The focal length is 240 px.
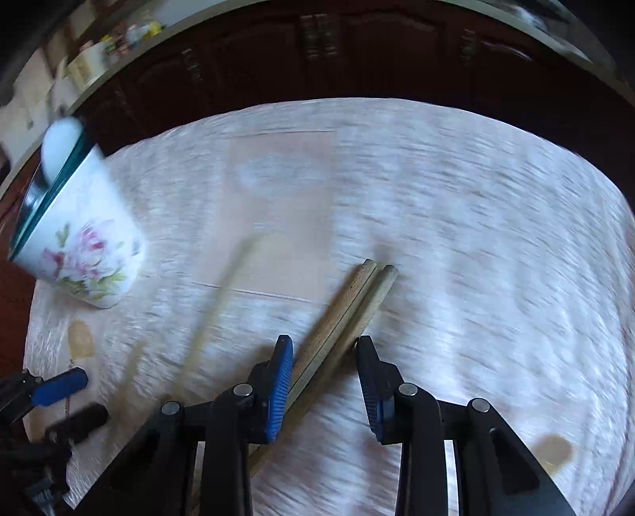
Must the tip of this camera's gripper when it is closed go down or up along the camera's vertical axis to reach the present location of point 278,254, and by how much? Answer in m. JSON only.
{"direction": "up", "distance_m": 0.054}

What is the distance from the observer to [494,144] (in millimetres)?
138

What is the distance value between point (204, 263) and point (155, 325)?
6.0 cm

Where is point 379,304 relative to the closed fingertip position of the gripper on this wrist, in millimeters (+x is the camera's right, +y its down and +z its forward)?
(32, -24, 4)

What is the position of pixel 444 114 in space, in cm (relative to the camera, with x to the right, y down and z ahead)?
(10.1, -13.5, 14.5)

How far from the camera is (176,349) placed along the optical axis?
0.137 m

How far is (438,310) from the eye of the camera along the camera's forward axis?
13.1 centimetres

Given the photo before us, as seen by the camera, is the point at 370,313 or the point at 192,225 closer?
the point at 370,313

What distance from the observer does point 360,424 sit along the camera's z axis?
0.357 ft

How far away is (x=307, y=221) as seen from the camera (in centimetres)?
16.4

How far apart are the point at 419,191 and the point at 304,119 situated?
10.5cm

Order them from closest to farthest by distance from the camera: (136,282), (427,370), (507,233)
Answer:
(427,370), (507,233), (136,282)

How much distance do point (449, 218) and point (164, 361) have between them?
0.217 m

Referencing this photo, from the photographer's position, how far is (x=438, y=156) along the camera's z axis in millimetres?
149

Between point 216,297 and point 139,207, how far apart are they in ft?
0.512

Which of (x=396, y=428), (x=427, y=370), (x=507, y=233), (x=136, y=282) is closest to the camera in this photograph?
(x=396, y=428)

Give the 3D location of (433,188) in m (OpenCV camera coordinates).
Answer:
(0.080, -0.066, 0.152)

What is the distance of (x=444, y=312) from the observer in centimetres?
13.0

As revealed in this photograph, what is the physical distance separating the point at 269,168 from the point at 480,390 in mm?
208

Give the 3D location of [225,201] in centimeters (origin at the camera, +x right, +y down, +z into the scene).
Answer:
(-7.5, -6.4, 17.8)

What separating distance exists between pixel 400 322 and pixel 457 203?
97 mm

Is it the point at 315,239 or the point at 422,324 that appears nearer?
the point at 422,324

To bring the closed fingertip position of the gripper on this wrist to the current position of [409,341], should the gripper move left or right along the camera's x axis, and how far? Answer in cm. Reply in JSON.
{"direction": "right", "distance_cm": 4.8}

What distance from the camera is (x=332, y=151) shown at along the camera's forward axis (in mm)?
162

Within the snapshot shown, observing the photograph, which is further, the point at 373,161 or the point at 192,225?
the point at 192,225

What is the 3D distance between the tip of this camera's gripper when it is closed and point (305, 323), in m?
0.018

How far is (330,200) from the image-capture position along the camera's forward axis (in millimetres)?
164
